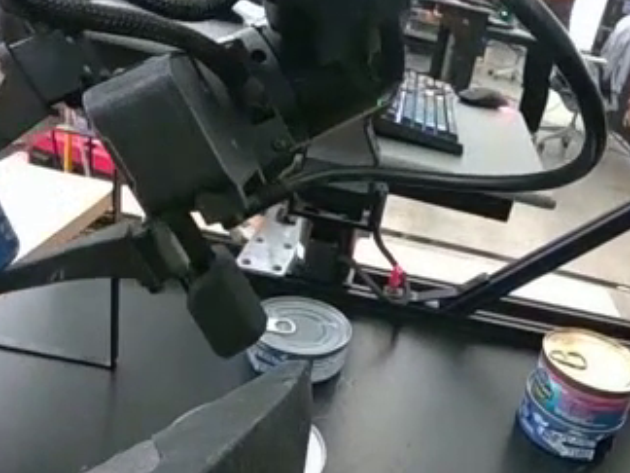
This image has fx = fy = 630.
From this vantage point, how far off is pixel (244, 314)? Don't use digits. eleven inches
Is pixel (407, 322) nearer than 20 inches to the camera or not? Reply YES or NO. NO
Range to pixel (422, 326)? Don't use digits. twenty-four inches
